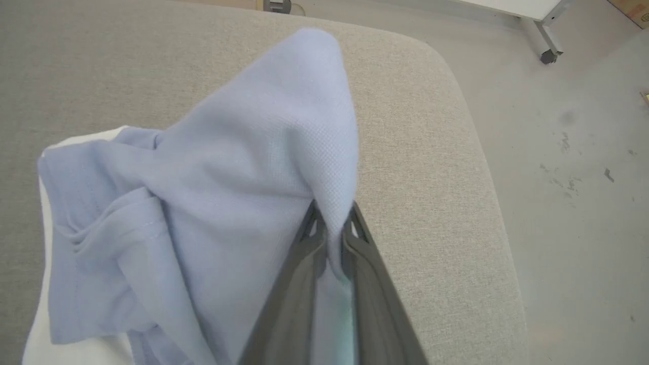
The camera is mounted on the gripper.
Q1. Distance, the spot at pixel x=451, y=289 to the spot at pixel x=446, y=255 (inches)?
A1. about 1.2 in

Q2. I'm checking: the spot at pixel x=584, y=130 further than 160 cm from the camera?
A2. no

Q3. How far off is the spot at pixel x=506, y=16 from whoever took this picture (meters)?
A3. about 1.161 m

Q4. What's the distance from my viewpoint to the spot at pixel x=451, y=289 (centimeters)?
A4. about 23.8 cm

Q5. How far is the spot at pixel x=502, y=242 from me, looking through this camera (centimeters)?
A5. about 27.1 cm

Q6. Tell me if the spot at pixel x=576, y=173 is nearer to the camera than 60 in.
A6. yes

